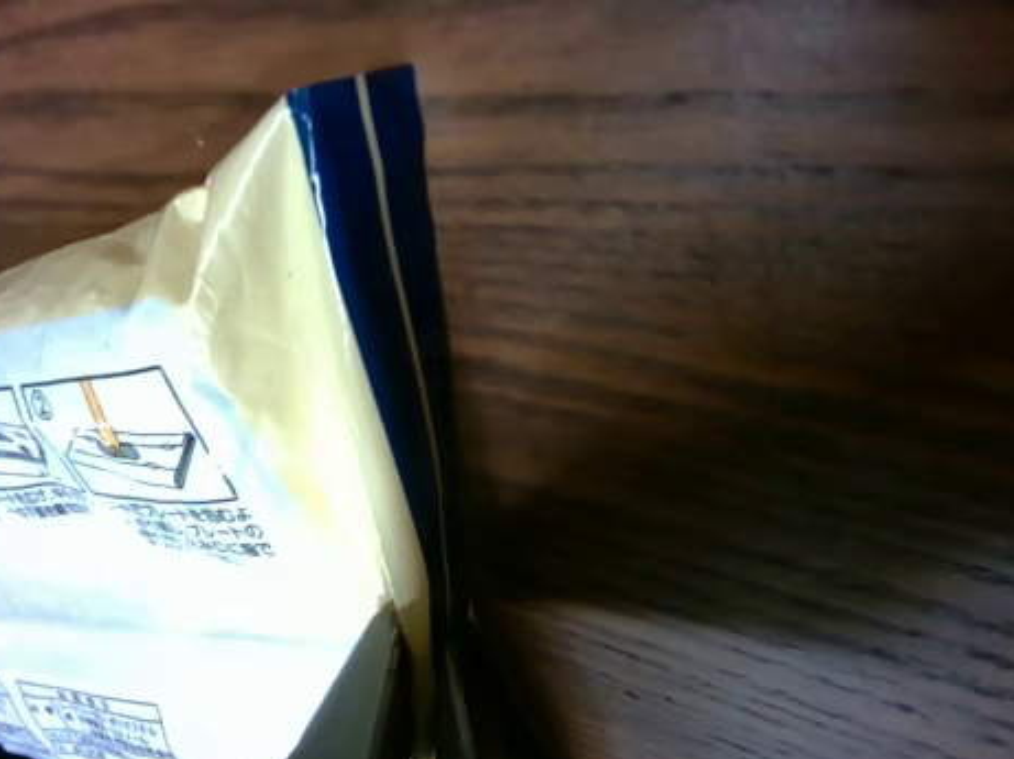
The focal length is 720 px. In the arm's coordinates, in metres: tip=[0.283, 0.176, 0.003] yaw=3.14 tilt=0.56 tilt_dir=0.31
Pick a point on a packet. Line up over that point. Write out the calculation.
Packet: at (104, 454)
Spot straight below the gripper: (466, 591)
Offset right in the image ≈ -0.050 m
Offset up in the image ≈ 0.017 m
Image right, in the arm's axes = (cos(yaw), sin(yaw)) = (cos(3.14), sin(3.14)) = (-1.000, 0.002)
Image up, in the arm's axes = (-sin(yaw), cos(yaw)) = (-0.002, -1.000)
Move = offset right * image right + offset up * image up = -0.050 * (-1.000, 0.002) + 0.017 * (-0.002, -1.000) = (0.050, -0.017) m
Target = tip + move = (0.283, 0.176) + (0.050, -0.017) = (0.333, 0.159) m
Length of the move = sqrt(0.050^2 + (-0.017)^2) = 0.053 m
Already lined up (within 0.02 m)? 0.053 >= 0.02, so no
